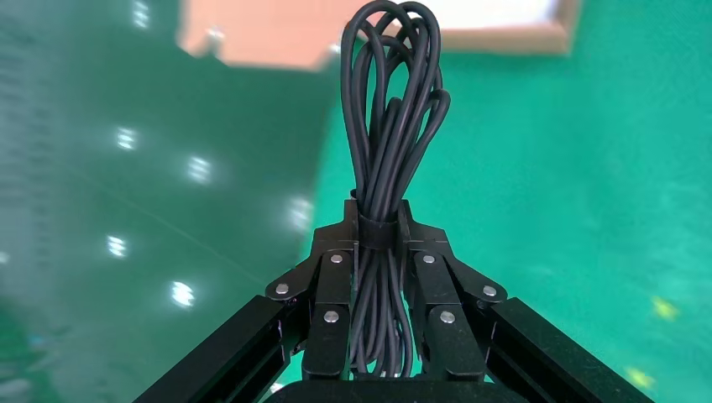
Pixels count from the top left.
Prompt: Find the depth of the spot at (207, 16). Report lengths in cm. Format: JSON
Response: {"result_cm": 46.1}

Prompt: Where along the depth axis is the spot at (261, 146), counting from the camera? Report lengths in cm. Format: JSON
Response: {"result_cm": 46.5}

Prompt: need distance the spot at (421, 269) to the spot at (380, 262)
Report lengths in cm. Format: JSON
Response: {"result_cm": 4.0}

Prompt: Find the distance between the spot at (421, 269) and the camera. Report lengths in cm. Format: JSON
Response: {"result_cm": 11.6}

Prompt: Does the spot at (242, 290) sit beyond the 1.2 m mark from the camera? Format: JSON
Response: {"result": false}

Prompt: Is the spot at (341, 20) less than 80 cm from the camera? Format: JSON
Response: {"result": true}

